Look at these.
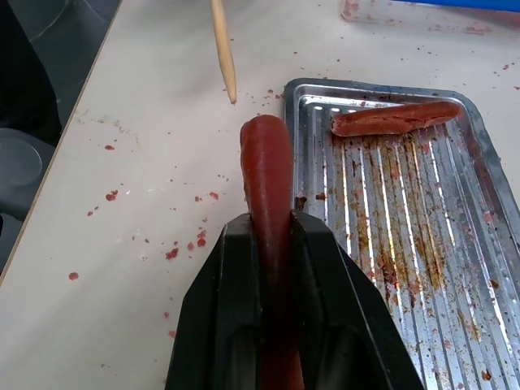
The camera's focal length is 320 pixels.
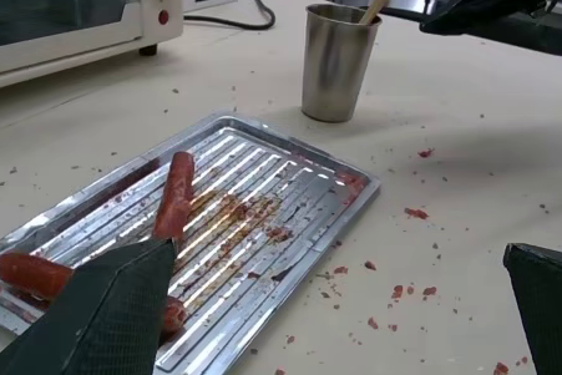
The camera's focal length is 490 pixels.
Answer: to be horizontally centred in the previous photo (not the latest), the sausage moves left.
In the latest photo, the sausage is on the left.
